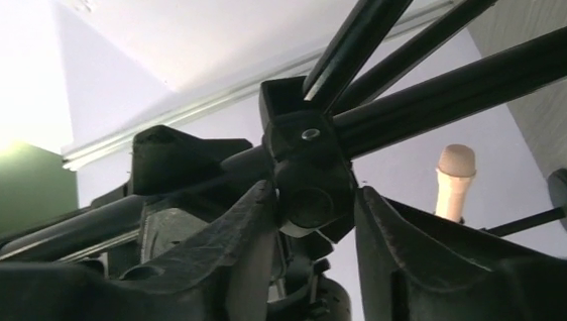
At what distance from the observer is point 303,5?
0.778 meters

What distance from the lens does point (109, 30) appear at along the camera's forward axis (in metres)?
0.725

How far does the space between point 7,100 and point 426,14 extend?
81.0cm

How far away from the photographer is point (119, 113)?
96.0 cm

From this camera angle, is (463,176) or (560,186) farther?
(560,186)

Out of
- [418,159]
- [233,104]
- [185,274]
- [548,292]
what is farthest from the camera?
[233,104]

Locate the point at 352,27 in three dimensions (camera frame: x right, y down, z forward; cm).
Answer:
(2.1, -3.9, 12.6)

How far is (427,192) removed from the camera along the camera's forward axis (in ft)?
2.556

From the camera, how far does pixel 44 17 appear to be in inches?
26.63

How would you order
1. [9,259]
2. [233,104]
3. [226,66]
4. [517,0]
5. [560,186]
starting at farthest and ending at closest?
[233,104] > [226,66] > [560,186] > [517,0] > [9,259]

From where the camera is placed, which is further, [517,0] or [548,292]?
[517,0]

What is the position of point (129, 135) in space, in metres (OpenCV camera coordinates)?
(-0.338, -0.056, 0.999)

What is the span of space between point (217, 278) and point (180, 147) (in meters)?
0.099

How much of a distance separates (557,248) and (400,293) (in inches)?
30.08

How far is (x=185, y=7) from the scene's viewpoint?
71.7 cm

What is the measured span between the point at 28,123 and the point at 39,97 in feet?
0.336

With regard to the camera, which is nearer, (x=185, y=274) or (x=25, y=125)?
(x=185, y=274)

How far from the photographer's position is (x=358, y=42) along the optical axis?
0.418 ft

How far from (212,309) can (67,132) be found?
1.023m

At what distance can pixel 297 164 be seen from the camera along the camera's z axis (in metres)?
0.139

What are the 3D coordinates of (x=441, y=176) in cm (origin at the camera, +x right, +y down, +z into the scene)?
(20.0, 2.0, 53.7)

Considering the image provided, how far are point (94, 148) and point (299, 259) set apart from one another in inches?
33.24

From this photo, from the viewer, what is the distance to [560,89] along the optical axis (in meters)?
0.483
